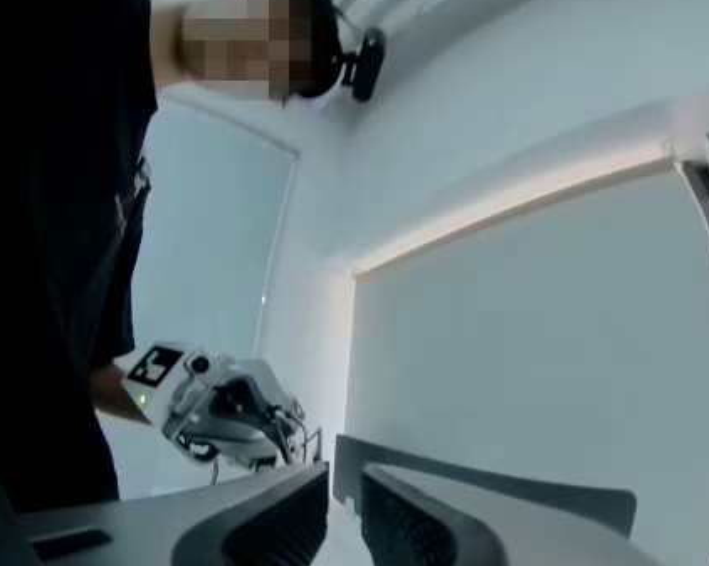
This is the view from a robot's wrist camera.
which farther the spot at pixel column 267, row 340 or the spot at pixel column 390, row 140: the spot at pixel column 390, row 140
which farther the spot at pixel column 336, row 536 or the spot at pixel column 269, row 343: the spot at pixel column 269, row 343
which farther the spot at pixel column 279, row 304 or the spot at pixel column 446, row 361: the spot at pixel column 279, row 304
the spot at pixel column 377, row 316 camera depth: 95.6 cm
